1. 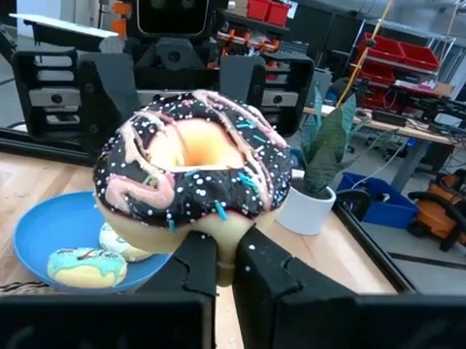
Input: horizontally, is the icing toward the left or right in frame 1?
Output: left
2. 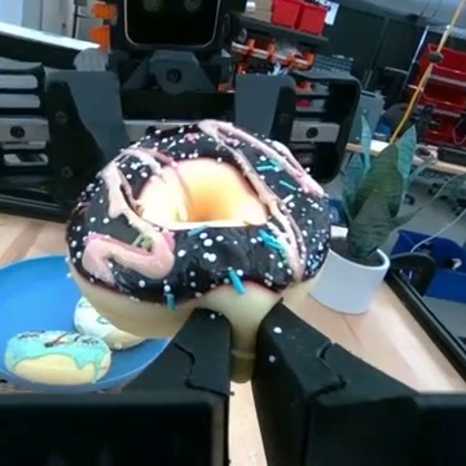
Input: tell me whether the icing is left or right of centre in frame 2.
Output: left
